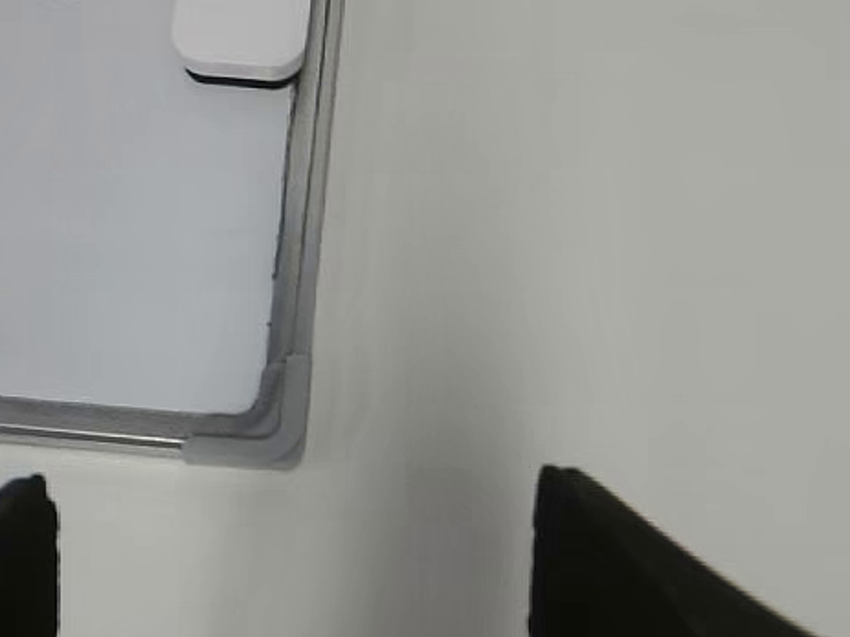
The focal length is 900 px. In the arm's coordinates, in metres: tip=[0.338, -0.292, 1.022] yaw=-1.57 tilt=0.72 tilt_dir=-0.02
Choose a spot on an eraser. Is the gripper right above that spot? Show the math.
Eraser: pixel (245, 2)
Where the gripper would land: (270, 593)
Offset right in the picture ≈ -0.011 m
Offset up in the picture ≈ 0.265 m
Picture right, in the arm's axes = (cos(yaw), sin(yaw)) = (cos(-1.57), sin(-1.57)) = (0.001, -1.000)
Picture up, in the arm's axes = (-sin(yaw), cos(yaw)) = (1.000, 0.001)
Move = offset right * picture right + offset up * picture up = -0.011 * (0.001, -1.000) + 0.265 * (1.000, 0.001) = (0.265, 0.011) m
New position = tip + move = (0.338, -0.292) + (0.265, 0.011) = (0.603, -0.281) m
Distance to move = sqrt(0.265^2 + 0.011^2) = 0.265 m
Lined up (within 0.02 m)? 0.265 >= 0.02, so no
